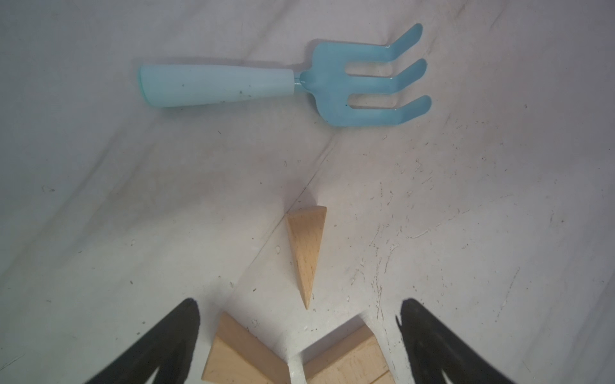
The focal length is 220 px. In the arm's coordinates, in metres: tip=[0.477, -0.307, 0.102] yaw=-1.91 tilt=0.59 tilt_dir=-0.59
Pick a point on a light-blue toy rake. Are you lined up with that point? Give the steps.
Light-blue toy rake: at (174, 85)
Where the gripper would land: (286, 267)
Gap right in the picture ≈ -0.077 m
Gap up in the picture ≈ 0.120 m
Picture right, in the arm's axes = (cos(yaw), sin(yaw)) = (cos(-1.91), sin(-1.91)) = (-0.333, -0.943)
Picture up, in the arm's axes = (-sin(yaw), cos(yaw)) = (0.943, -0.333)
Move = gap right × picture right + gap up × picture up = -0.077 × (-0.333, -0.943) + 0.120 × (0.943, -0.333) = (0.139, 0.033) m
Target = tip + move = (0.477, -0.307) + (0.139, 0.033) = (0.616, -0.274) m
Distance to move = √(0.139² + 0.033²) = 0.143 m
Lined up (within 0.02 m)? 0.143 ≥ 0.02, so no
